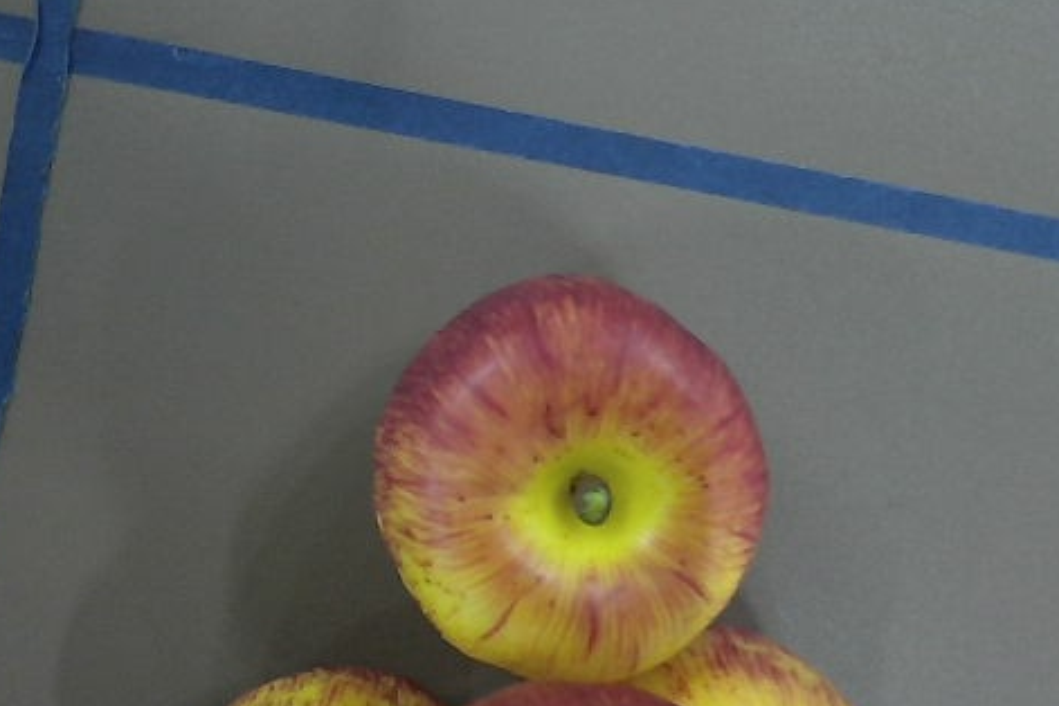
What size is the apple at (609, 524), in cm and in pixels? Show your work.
Real size: about 6.3 cm
Opposite edges: (428, 343), (708, 623)
Size in the image = sqrt((708 - 428)^2 + (623 - 343)^2) = 396 px
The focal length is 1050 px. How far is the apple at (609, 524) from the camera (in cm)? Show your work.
Depth = focal length * real size / size in the image = 1050 * 6.3 / 396 = 16.7 cm
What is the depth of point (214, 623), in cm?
21.1
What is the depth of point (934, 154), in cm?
22.5
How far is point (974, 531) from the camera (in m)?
0.230
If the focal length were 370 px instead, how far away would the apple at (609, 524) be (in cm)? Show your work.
Depth = focal length * real size / size in the image = 370 * 6.3 / 396 = 5.9 cm
